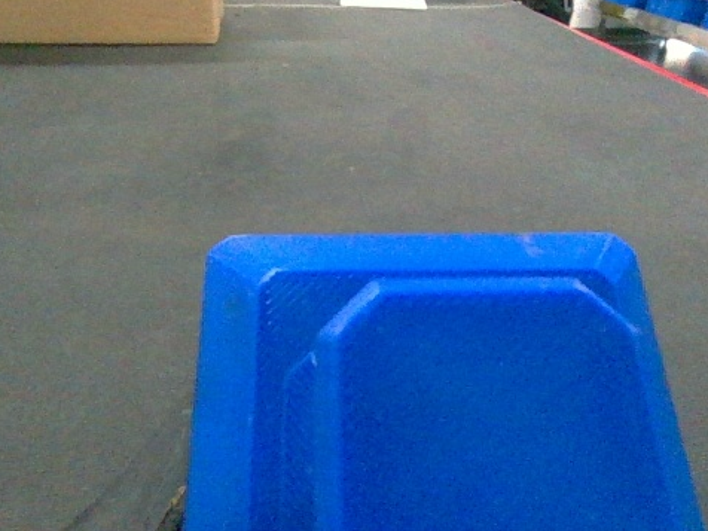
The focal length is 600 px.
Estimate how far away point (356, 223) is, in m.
0.563
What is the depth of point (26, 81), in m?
0.884
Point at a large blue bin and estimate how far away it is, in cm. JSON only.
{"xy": [548, 451], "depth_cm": 6.3}
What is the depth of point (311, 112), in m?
0.819
